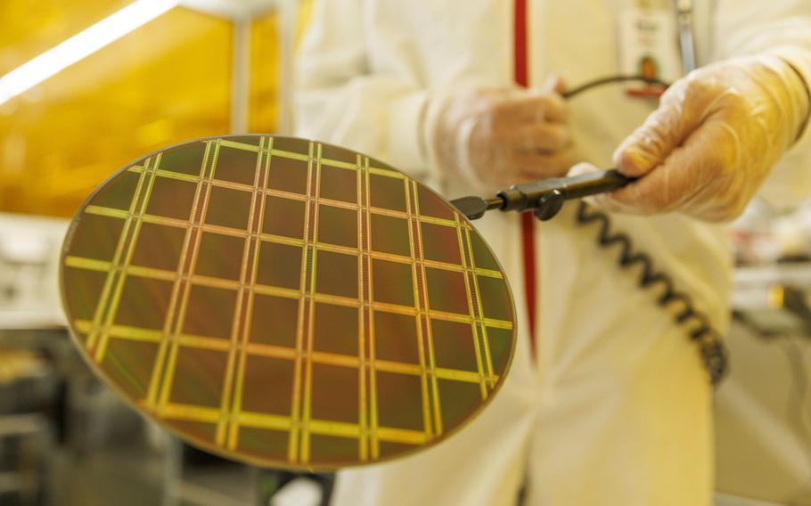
### depth of the coiled black cable
Answer in m. Format: JSON
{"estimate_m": 0.745}

### Now find how far the vacuum wand tool at (544, 194) is from the surface at (593, 100). Answer in m. Format: JSON
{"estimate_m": 0.266}

### Which of the white latex glove at (503, 134) and the vacuum wand tool is at the greater distance from the camera? Format: JSON
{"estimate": "white latex glove"}

### Estimate how far the reflective wafer surface at (286, 303) lies from the id badge at (649, 49) in the physical scene. Answer in m. Format: JSON
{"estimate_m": 0.436}

### From where this photo was taken, how far away is the reflective wafer surface? Answer in m. Format: JSON
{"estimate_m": 0.426}

